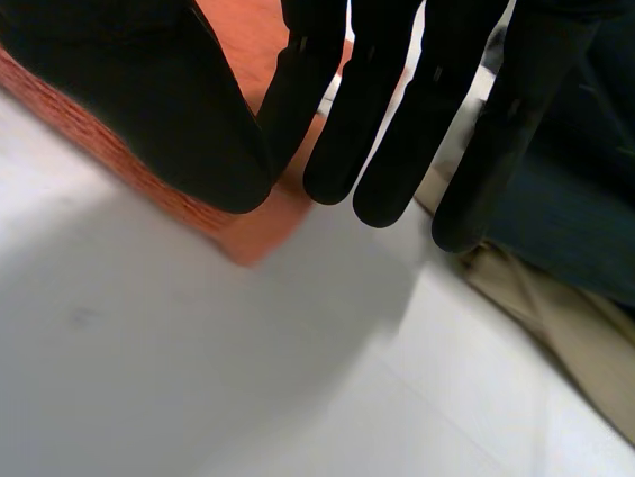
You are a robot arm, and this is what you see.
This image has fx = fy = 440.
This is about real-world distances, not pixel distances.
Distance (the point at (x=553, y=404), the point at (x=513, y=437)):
30 millimetres.
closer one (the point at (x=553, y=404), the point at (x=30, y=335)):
The point at (x=30, y=335).
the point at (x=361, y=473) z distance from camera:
112 millimetres.
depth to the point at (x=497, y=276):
183 millimetres.
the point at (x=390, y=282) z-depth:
160 millimetres.
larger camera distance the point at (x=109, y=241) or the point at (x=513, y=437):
The point at (x=513, y=437).
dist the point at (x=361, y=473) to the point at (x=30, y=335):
84 millimetres.
